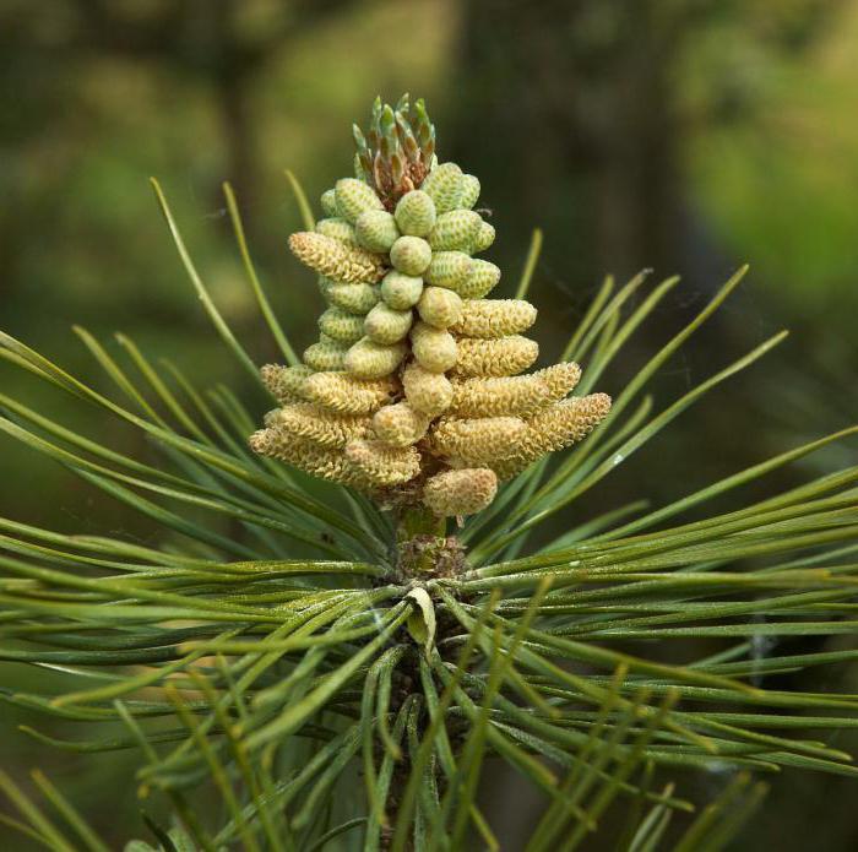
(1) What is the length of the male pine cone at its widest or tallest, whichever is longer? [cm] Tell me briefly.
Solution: 5.4 centimeters.
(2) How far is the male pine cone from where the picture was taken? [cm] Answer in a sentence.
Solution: It's about 21.5 centimeters away.
